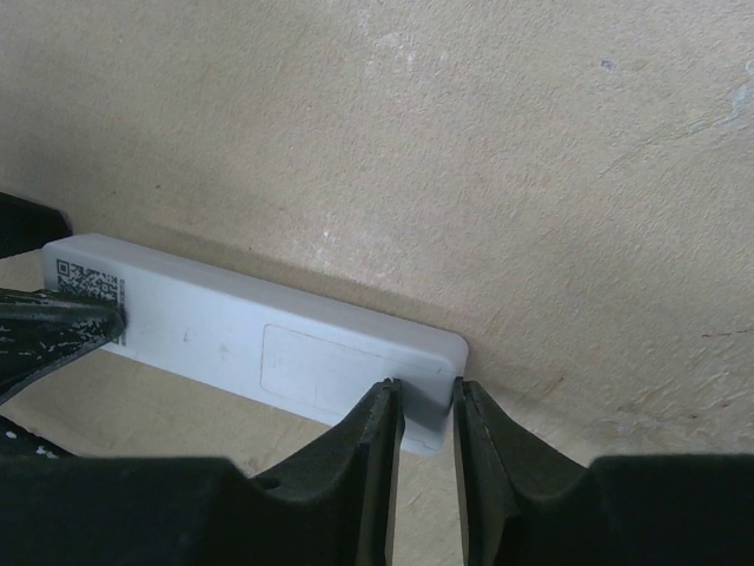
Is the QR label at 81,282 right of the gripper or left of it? Left
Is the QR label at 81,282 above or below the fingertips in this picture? Above
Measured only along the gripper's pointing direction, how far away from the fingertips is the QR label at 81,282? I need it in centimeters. 3.8cm
